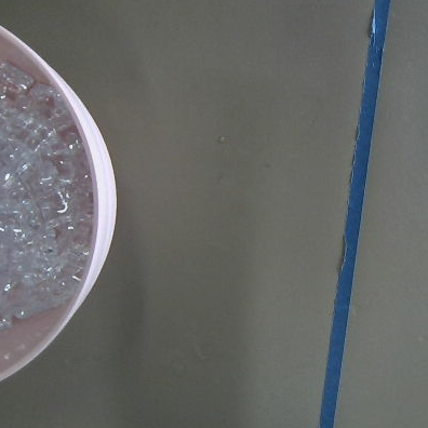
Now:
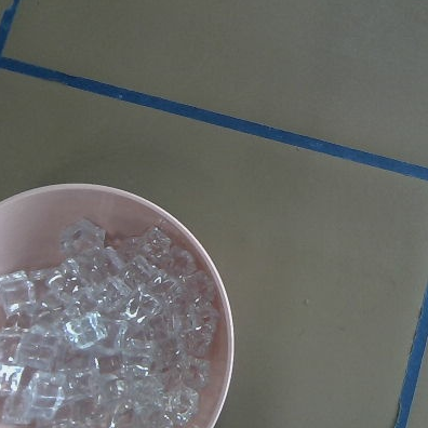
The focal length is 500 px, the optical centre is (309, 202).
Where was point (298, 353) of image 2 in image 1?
[219, 200]
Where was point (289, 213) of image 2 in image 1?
[182, 34]
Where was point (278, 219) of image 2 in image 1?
[170, 44]
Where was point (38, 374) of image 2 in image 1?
out of view
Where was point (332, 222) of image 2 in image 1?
[236, 37]
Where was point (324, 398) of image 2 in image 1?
[257, 246]
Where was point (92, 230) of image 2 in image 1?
out of view
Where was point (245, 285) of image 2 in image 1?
[144, 130]
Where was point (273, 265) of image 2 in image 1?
[173, 100]
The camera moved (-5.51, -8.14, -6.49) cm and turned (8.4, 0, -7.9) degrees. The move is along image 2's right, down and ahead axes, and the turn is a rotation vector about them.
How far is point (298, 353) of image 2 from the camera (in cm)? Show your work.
Same point in image 1: (219, 200)
Lens distortion: small
With the camera's turn undone = (219, 200) rotated by (-8.4, 0, 7.9) degrees = (214, 261)
Parallax in y = 261 - 353 = -92 px
Pixels from centre = 261 - 202 = 59 px
Depth = (focal length × move down - pixels from centre × move ahead) / parallax = (500 × (-8.14) - 59 × (-6.49)) / (-92) = (-4070 - (-382.91)) / (-92) = -3687.09 / (-92) = 40.1 cm
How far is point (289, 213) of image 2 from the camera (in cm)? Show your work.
Same point in image 1: (182, 34)
Lens distortion: small
With the camera's turn undone = (182, 34) rotated by (-8.4, 0, 7.9) degrees = (205, 97)
Parallax in y = 97 - 213 = -116 px
Pixels from centre = 97 - 202 = -105 px
Depth = (focal length × move down - pixels from centre × move ahead) / parallax = (500 × (-8.14) - (-105) × (-6.49)) / (-116) = (-4070 - 681.45) / (-116) = -4751.45 / (-116) = 41.0 cm
